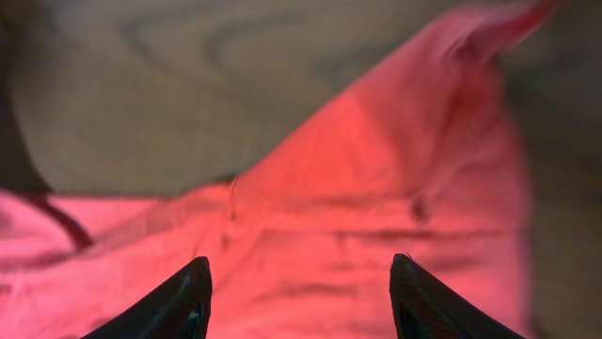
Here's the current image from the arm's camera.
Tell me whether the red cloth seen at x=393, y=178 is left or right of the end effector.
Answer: Looks like right.
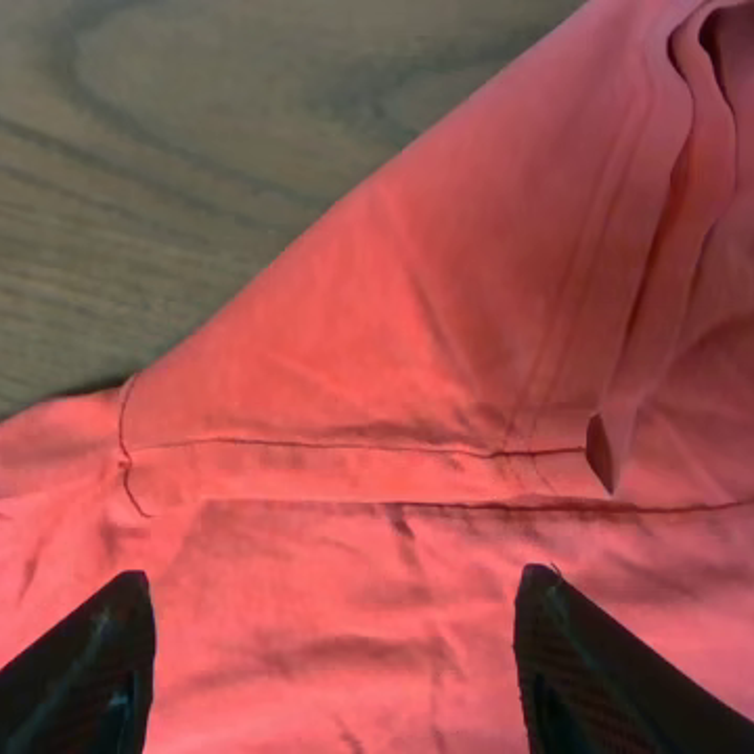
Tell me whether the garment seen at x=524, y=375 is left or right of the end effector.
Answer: Looks like right.
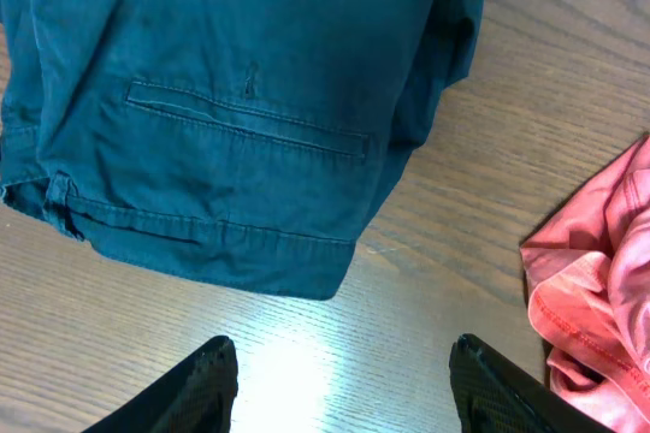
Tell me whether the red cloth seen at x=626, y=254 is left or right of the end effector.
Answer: Looks like right.
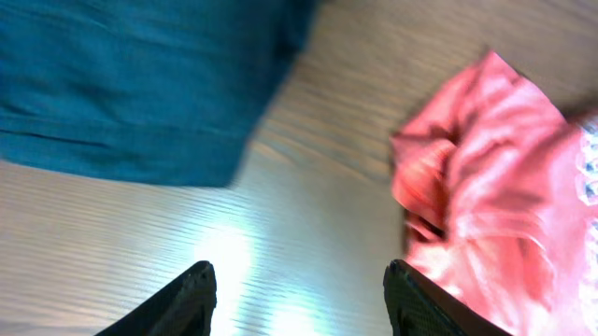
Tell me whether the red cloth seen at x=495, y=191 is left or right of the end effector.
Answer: Looks like right.
